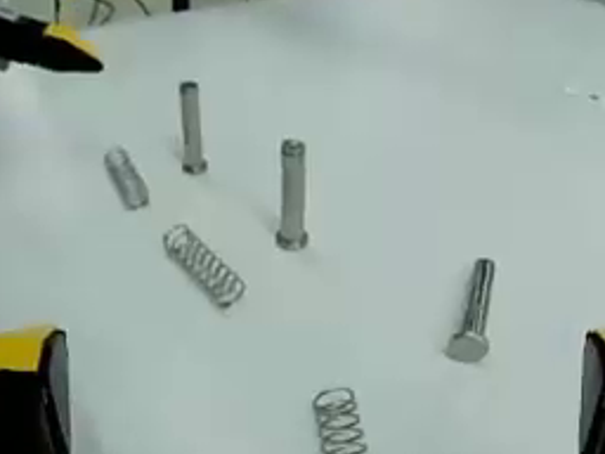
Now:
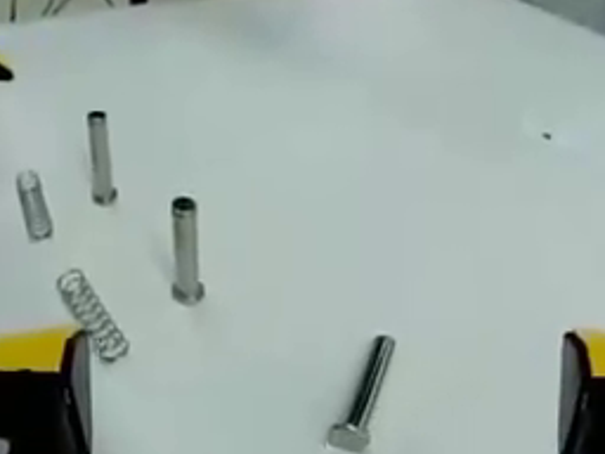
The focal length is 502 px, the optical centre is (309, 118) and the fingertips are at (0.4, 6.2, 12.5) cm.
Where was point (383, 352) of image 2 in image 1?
[486, 272]
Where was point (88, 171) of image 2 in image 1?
[177, 145]
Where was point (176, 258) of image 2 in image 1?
[282, 206]
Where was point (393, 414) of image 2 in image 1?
[500, 328]
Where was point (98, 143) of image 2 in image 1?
[189, 115]
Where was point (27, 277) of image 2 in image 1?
[128, 240]
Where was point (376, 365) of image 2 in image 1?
[481, 283]
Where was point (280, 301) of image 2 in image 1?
[380, 240]
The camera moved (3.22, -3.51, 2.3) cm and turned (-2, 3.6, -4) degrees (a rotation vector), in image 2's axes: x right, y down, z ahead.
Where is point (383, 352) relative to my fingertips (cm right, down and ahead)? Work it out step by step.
Same point in image 1: (486, 272)
Lens distortion: too large to triangulate
Depth by eye ~ 21.4 cm
Right of the camera ~ 3.5 cm
Down from the camera ~ 10.9 cm
Offset = (right, down, depth) - fingertips = (3.5, 10.9, 21.4) - (0.4, 6.2, 12.5) = (3.1, 4.7, 8.9) cm
Between the fingers? no
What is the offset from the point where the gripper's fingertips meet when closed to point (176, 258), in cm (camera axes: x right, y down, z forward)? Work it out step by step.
Same point in image 1: (282, 206)
Lens distortion: too large to triangulate
Depth by eye ~ 22.4 cm
Right of the camera ~ -6.3 cm
Down from the camera ~ 6.6 cm
Offset = (right, down, depth) - fingertips = (-6.3, 6.6, 22.4) - (0.4, 6.2, 12.5) = (-6.7, 0.4, 9.9) cm
Between the fingers? no
